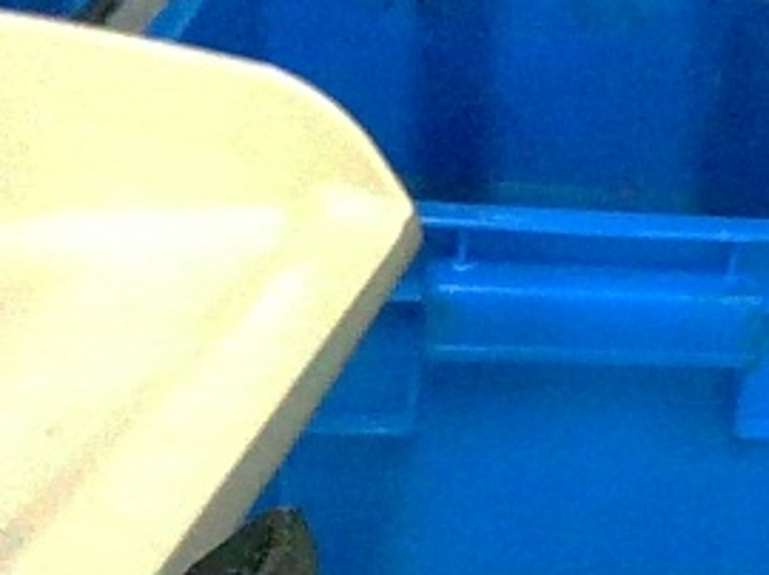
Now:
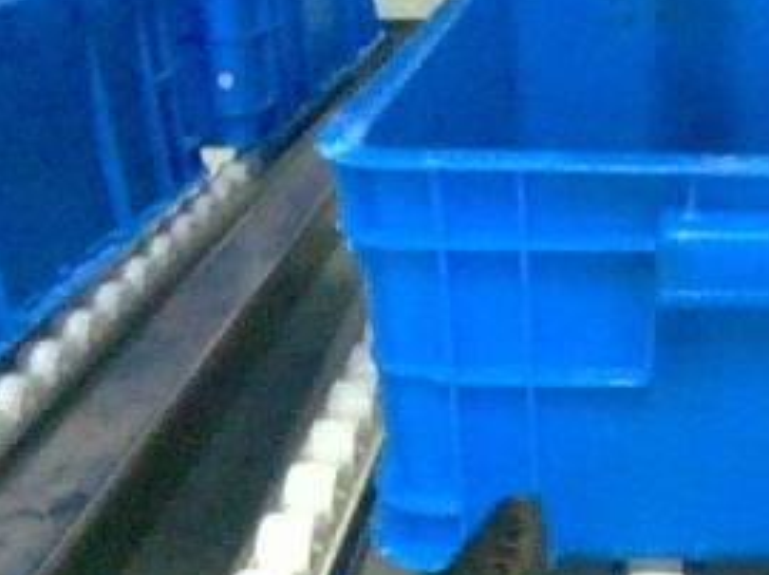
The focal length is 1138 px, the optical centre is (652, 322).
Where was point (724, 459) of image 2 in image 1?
[487, 503]
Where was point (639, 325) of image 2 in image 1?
[403, 374]
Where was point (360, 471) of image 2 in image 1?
hidden
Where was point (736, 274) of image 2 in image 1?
[507, 329]
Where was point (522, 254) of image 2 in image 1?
hidden
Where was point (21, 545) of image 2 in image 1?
out of view
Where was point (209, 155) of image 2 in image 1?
out of view
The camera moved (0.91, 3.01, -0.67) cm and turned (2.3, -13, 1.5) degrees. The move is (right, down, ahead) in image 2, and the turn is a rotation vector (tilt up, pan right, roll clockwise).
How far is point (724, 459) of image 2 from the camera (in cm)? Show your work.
Same point in image 1: (487, 503)
Lens distortion: small
Corrected for the turn = (487, 503) rotated by (-2.3, 13, -1.5) degrees = (752, 550)
Parallax in y = 550 − 459 = 91 px
Pixels from centre = 550 − 322 = 228 px
Depth = (focal length × move down − pixels from centre × move ahead) ÷ parallax = (1138 × 3.01 − 228 × (-0.67)) ÷ 91 = (3425.38 − (-152.76)) ÷ 91 = 3578.14 ÷ 91 = 39.3 cm
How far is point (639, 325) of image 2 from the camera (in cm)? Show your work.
Same point in image 1: (403, 374)
Lens distortion: small
Corrected for the turn = (403, 374) rotated by (-2.3, 13, -1.5) degrees = (667, 421)
Parallax in y = 421 − 325 = 96 px
Pixels from centre = 421 − 322 = 99 px
Depth = (focal length × move down − pixels from centre × move ahead) ÷ parallax = (1138 × 3.01 − 99 × (-0.67)) ÷ 96 = (3425.38 − (-66.33)) ÷ 96 = 3491.71 ÷ 96 = 36.4 cm
